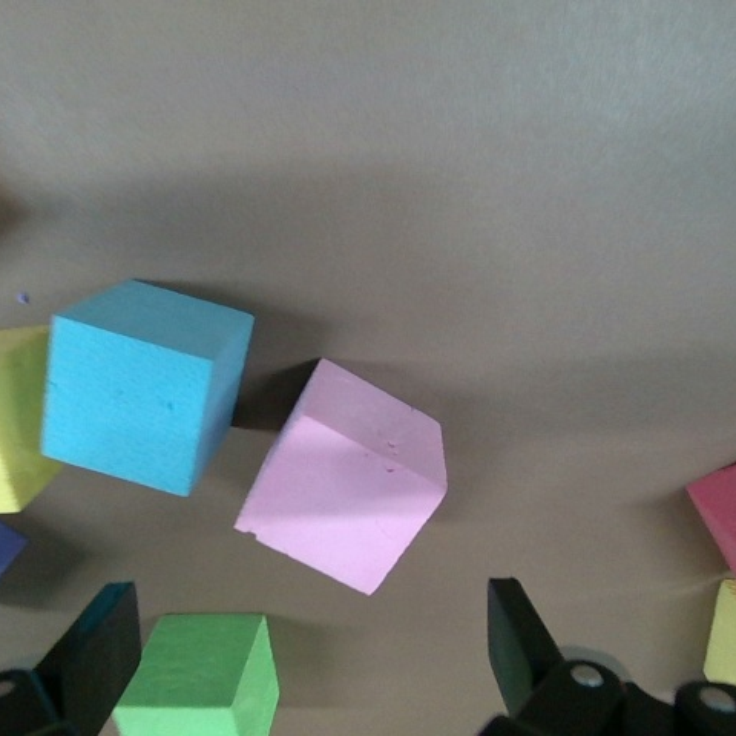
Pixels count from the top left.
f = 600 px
With the green block seen at (204, 681) as the reference, the mauve-pink cube seen at (351, 483) lies to the right in the picture.
The answer for where the green block seen at (204, 681) is vertically in the image relative to the mauve-pink cube seen at (351, 483) is down.
